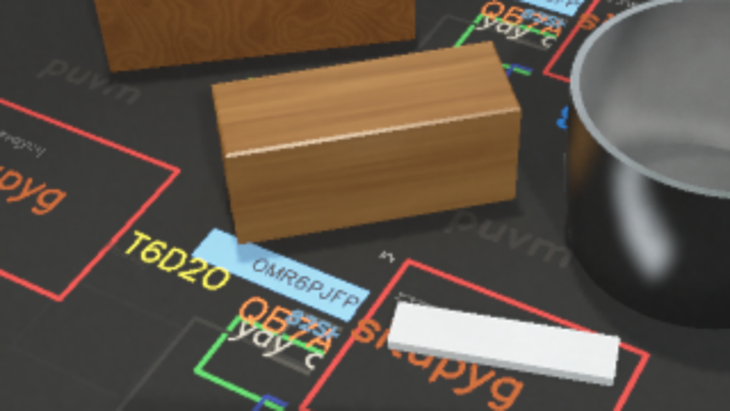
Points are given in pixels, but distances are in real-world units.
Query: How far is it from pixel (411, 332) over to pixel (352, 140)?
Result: 7.0 cm
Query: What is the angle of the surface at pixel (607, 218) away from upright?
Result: 3 deg
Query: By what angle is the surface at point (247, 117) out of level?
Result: 0 deg
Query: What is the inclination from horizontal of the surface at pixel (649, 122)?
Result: 83 deg
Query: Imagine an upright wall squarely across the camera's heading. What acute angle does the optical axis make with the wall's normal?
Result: 45 deg
